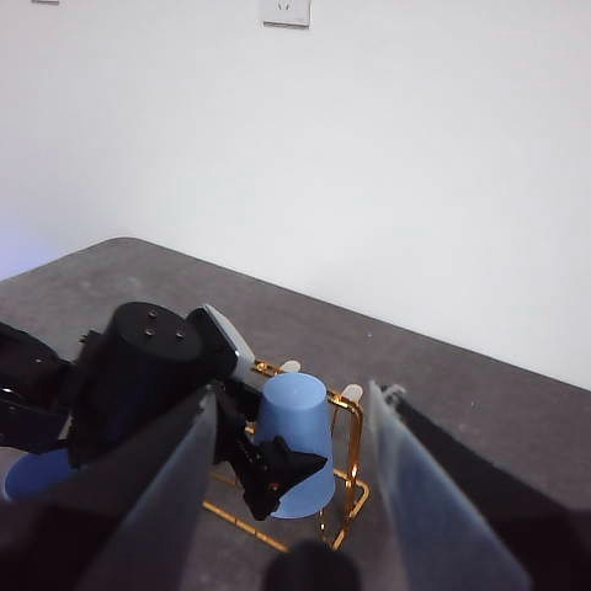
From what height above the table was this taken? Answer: The lens's height over the table is 52.0 centimeters.
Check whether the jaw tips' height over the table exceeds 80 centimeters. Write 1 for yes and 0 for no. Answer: 0
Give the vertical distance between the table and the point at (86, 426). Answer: Measured up from the table, the point at (86, 426) is at 27.5 centimeters.
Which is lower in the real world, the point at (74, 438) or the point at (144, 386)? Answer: The one that's lower is the point at (74, 438).
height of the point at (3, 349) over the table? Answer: Measured up from the table, the point at (3, 349) is at 31.4 centimeters.
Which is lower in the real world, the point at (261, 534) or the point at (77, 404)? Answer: Of the point at (261, 534) and the point at (77, 404), the point at (261, 534) is lower.
